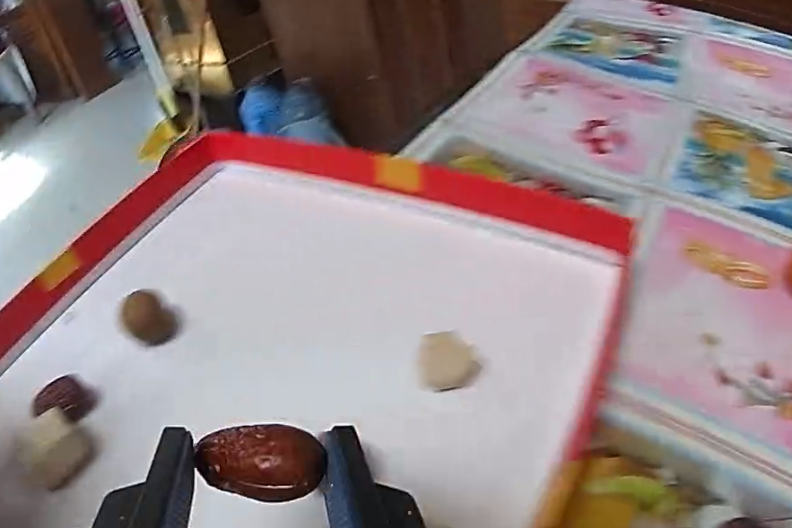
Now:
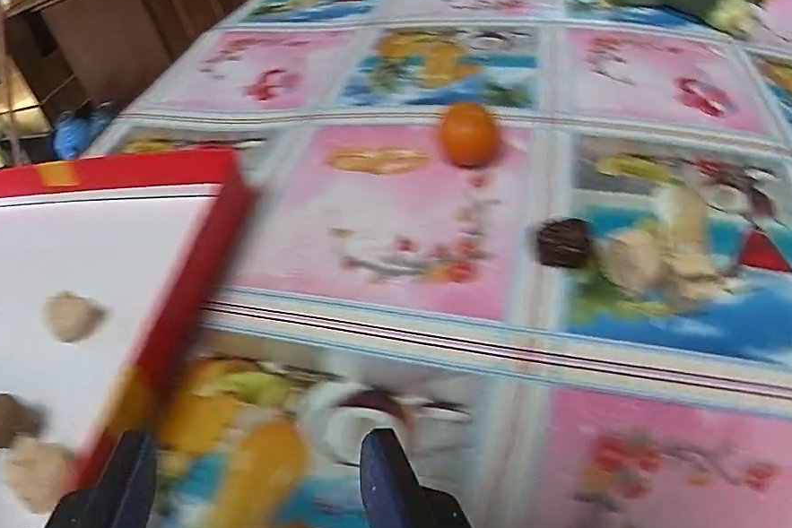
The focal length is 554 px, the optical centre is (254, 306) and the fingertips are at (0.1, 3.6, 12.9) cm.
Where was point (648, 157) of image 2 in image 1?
out of view
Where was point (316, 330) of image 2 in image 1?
[701, 445]
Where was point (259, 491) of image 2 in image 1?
out of view
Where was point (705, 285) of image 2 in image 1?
out of view
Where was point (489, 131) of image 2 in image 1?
out of view
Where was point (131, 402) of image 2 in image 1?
[559, 501]
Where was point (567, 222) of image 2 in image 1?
out of view
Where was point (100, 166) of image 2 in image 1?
[454, 179]
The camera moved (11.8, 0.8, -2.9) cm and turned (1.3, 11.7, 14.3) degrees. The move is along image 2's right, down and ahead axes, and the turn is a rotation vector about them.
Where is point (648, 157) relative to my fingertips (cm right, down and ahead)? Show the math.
Same point in image 1: out of view, so can't triangulate
Depth: about 21.1 cm
Right of the camera: about 19.1 cm
Down from the camera: about -7.2 cm
From the fingertips = (right, down, depth) - fingertips = (19.1, -7.2, 21.1) - (0.1, 3.6, 12.9) = (19.0, -10.8, 8.2) cm
If I closed now, would that point be between the fingertips? no
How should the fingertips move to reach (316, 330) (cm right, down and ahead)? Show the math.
Same point in image 1: (701, 445)
Lens distortion: too large to triangulate
Depth: about 21.4 cm
Right of the camera = (x - centre x) * depth / focal length = (316 - 254) * 21.4 / 554 = 2.4 cm
Down from the camera = (y - centre y) * depth / focal length = (330 - 306) * 21.4 / 554 = 0.9 cm
From the fingertips = (right, down, depth) - fingertips = (2.4, 0.9, 21.4) - (0.1, 3.6, 12.9) = (2.3, -2.7, 8.5) cm
If I closed now, would that point be between the fingertips? no
